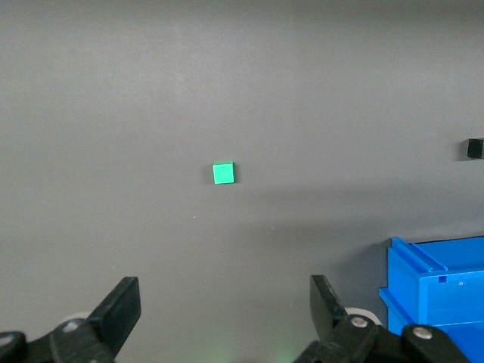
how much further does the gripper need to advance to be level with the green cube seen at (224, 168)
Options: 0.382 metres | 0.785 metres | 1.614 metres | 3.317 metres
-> 0.382 metres
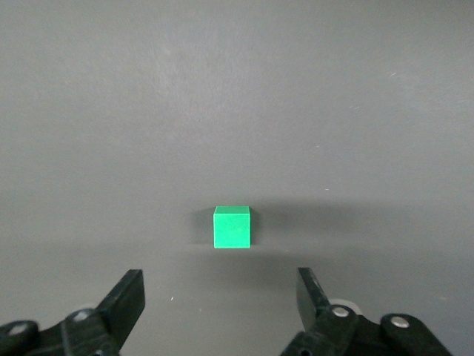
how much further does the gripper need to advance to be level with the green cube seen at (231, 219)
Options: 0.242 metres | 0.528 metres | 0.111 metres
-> 0.111 metres
